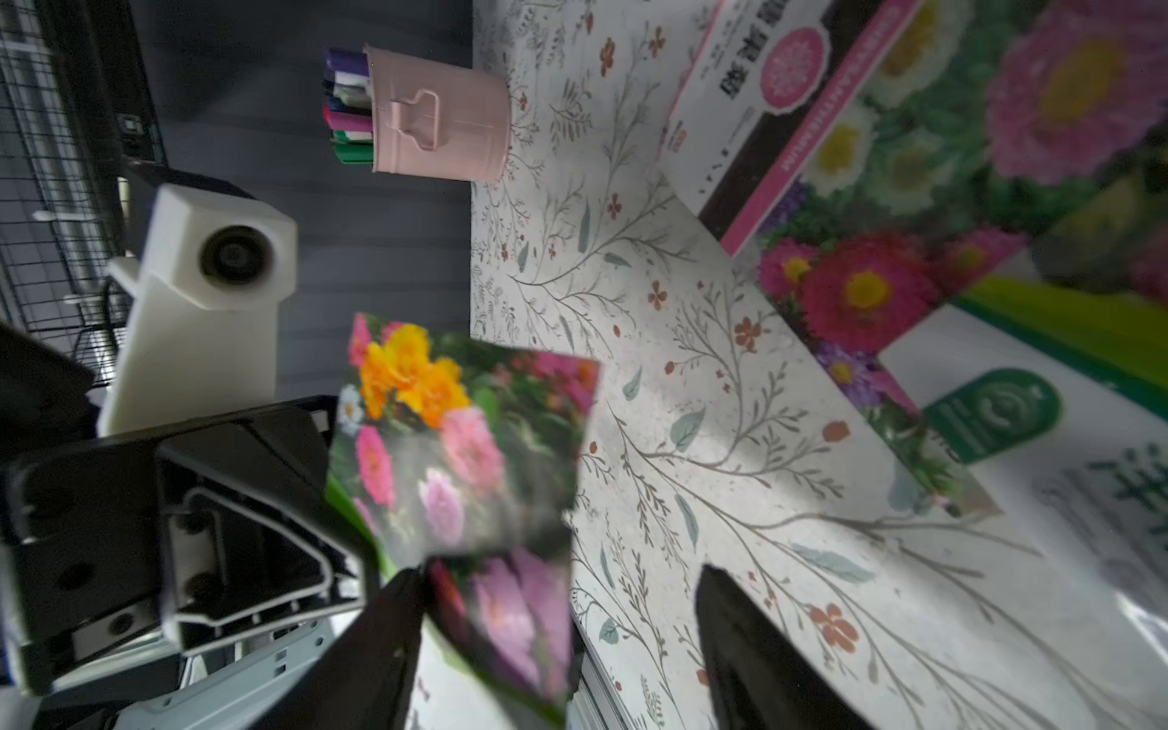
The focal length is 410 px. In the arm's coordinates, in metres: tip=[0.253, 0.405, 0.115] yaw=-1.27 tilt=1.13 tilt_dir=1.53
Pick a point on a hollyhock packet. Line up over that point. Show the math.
Hollyhock packet: pixel (460, 414)
Going straight down, the gripper lands at: (834, 496)
Error right in the image: about 0.005 m, ignoring height (the point only appears left of the landing spot because of the viewpoint)
Error up in the image: about 0.043 m
Image right, in the arm's axes = (cos(yaw), sin(yaw)) = (cos(-1.27), sin(-1.27)) = (0.296, -0.955)
Image up, in the arm's axes = (-sin(yaw), cos(yaw)) = (0.955, 0.296)
Move = error right * image right + error up * image up = 0.005 * (0.296, -0.955) + 0.043 * (0.955, 0.296) = (0.043, 0.008) m
New position = tip + move = (0.253, 0.405) + (0.043, 0.008) = (0.296, 0.413) m
Length of the move = sqrt(0.043^2 + 0.008^2) = 0.044 m
Lined up before moving (within 0.02 m)? 0.044 >= 0.02, so no
